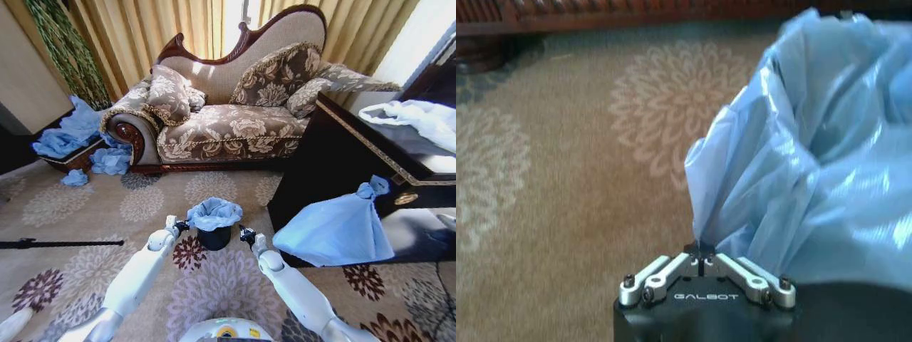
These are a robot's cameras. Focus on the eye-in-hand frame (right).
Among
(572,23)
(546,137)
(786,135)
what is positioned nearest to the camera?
(786,135)

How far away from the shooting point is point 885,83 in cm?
21.0

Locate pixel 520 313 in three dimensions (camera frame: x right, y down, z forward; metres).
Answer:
(-0.235, 0.148, 0.323)

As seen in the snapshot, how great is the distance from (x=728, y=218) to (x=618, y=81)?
1.707 feet

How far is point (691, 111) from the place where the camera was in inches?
22.44

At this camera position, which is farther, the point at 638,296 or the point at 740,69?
the point at 740,69

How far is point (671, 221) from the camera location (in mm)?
417

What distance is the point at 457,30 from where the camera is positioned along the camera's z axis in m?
0.503

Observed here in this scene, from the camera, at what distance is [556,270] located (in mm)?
357

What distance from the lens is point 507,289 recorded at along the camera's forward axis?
13.28 inches

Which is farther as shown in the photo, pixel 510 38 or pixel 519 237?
pixel 510 38

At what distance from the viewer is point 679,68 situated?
662 millimetres

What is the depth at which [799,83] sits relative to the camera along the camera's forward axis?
0.693ft

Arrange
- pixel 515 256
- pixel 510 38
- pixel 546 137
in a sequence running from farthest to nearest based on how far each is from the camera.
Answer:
pixel 510 38, pixel 546 137, pixel 515 256

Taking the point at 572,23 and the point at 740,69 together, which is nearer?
the point at 572,23

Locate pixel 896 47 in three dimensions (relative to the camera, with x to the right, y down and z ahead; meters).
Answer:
(0.189, -0.086, 0.212)

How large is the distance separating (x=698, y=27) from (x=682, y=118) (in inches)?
14.27

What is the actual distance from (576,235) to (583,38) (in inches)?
20.25

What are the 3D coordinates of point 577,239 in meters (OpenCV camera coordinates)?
(-0.184, 0.083, 0.385)

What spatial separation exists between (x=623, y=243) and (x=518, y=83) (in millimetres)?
449

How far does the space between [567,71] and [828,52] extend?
616 mm

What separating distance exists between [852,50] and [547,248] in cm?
44.9

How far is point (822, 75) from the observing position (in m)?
0.221
